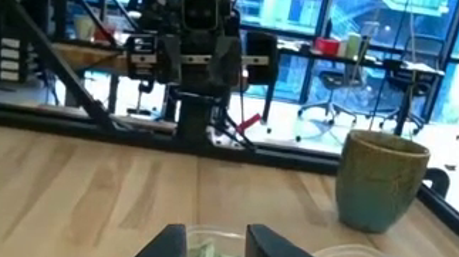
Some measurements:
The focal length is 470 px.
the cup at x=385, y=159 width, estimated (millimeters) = 91
